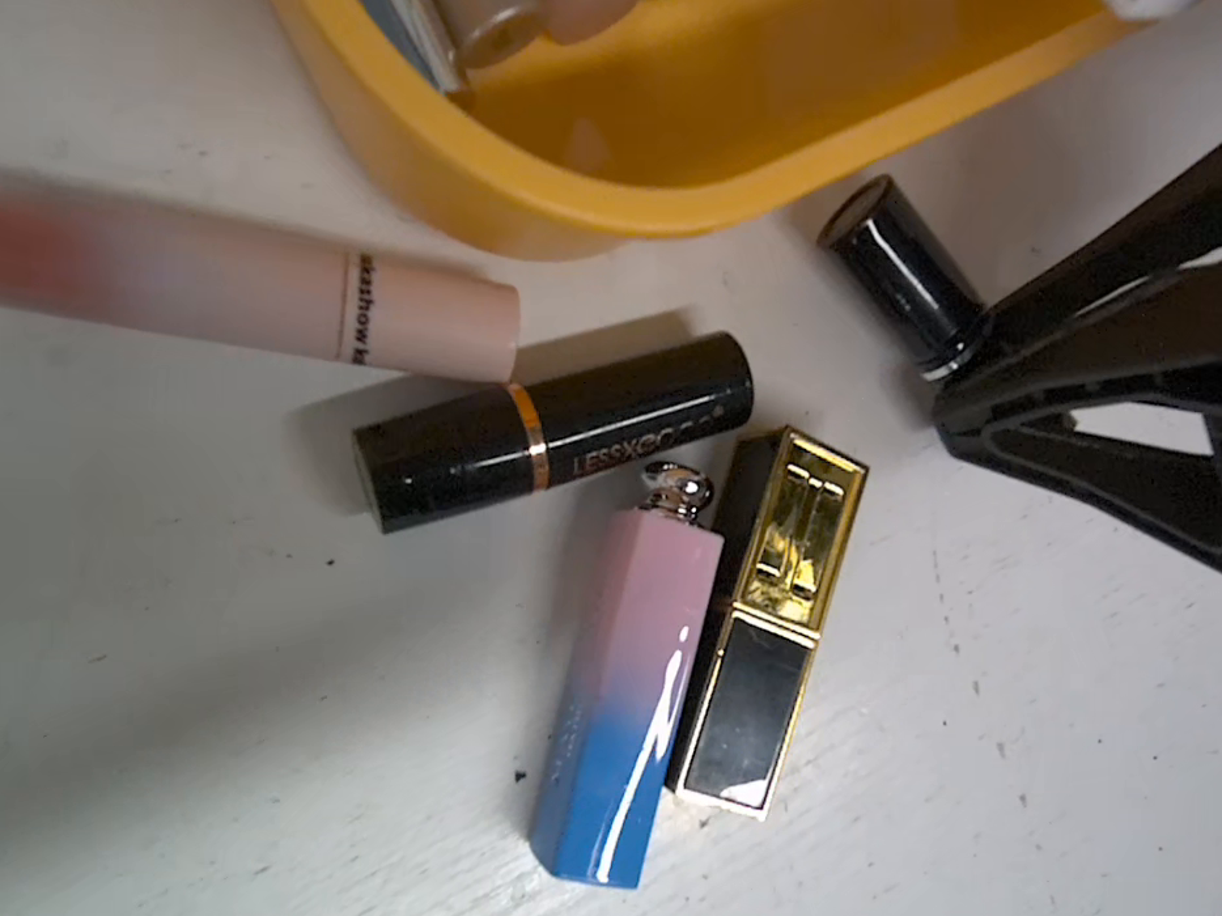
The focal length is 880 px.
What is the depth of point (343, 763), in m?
0.170
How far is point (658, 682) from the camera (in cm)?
17.3
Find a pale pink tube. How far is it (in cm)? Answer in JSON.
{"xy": [13, 244], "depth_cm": 13.5}
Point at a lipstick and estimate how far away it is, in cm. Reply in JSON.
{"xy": [660, 554], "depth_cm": 17.4}
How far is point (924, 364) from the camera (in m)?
0.210
